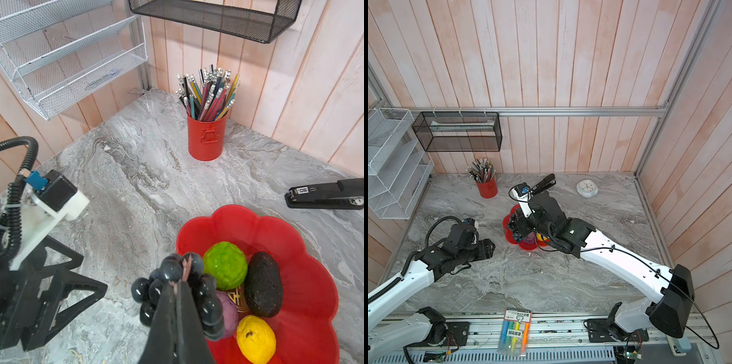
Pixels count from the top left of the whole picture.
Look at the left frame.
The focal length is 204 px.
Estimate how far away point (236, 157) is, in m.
0.517
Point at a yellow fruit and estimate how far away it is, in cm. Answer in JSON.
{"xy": [255, 338], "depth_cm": 27.1}
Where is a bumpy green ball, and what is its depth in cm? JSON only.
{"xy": [224, 264], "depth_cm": 31.3}
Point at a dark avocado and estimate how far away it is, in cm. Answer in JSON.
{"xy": [263, 283], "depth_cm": 30.3}
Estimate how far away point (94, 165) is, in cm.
54.6
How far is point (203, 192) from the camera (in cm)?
46.8
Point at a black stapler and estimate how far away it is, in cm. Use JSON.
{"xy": [332, 193], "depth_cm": 39.3}
